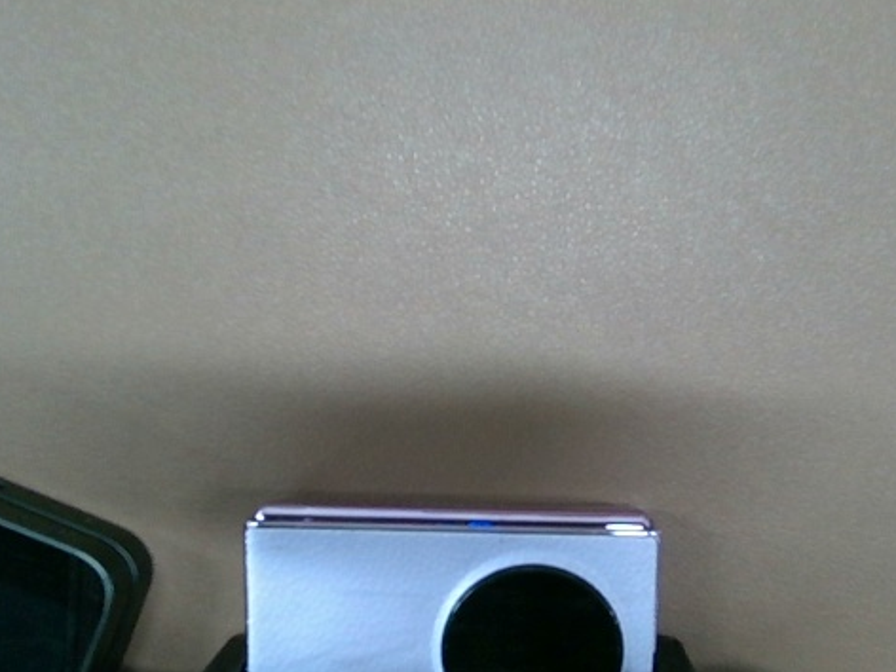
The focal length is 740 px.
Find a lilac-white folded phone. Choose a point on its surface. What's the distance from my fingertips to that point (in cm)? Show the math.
Where the fingertips would meet: pixel (455, 664), depth ≈ 16.4 cm
Lilac-white folded phone: pixel (452, 653), depth ≈ 12.9 cm
Ahead = object depth − fingertip depth = 12.9 − 16.4 = -3.5 cm
Right of the fingertips ≈ 0.2 cm
Down from the fingertips ≈ -1.5 cm
Total distance = √(ahead² + right² + down²) = √((-3.5)² + 0.2² + (-1.5)²) = 3.8 cm
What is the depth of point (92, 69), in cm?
13.6
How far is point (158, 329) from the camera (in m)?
0.141
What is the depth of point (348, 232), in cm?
13.8
